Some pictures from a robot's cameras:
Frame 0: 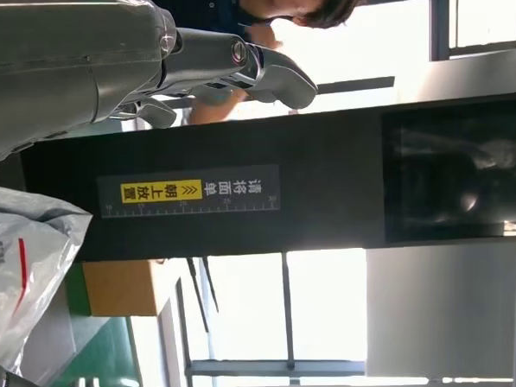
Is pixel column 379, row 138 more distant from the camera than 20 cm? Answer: yes
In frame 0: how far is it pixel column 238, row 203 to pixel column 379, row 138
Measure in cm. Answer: 16.1 cm
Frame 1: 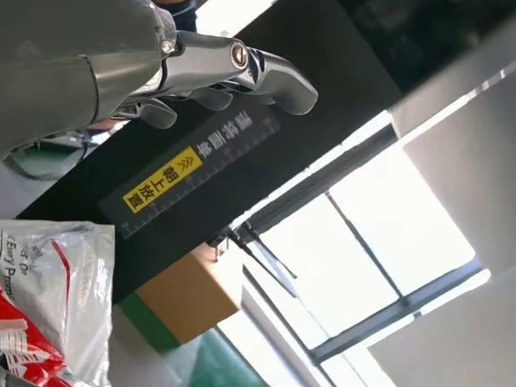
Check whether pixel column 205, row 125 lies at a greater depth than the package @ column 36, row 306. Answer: yes
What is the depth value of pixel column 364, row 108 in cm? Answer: 37.0 cm
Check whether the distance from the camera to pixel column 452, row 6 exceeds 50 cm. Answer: no
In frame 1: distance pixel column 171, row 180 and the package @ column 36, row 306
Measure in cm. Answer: 18.0 cm
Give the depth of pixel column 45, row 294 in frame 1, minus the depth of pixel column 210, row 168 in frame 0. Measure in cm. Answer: -15.2 cm
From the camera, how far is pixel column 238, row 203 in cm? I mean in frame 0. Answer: 41.2 cm
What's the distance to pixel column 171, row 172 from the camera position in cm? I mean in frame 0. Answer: 41.2 cm
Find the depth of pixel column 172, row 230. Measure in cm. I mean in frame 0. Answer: 42.2 cm
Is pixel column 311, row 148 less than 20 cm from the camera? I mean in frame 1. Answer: no
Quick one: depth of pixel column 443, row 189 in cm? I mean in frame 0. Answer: 39.9 cm
